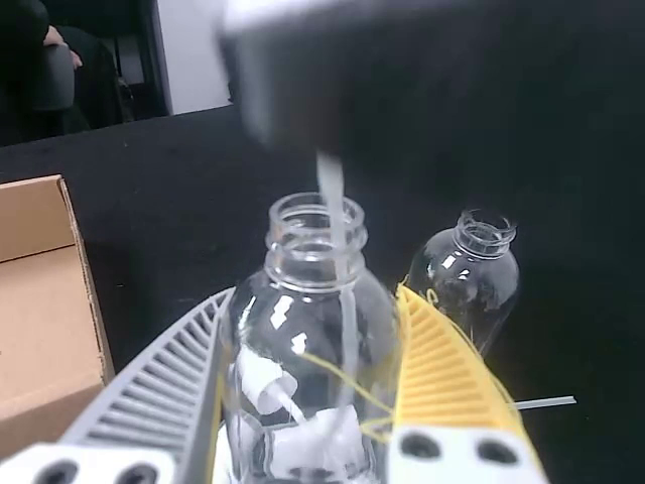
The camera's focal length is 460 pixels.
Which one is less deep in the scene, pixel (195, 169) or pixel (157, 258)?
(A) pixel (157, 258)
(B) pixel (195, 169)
A

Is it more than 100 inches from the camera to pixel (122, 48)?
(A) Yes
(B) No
B

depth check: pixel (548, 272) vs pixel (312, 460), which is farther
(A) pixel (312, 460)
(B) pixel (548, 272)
B

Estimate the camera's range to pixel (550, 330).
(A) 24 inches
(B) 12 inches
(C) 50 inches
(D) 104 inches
B

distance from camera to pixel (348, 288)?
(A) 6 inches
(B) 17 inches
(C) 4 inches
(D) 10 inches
C

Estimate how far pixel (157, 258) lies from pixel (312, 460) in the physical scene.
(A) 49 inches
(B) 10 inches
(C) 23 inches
B

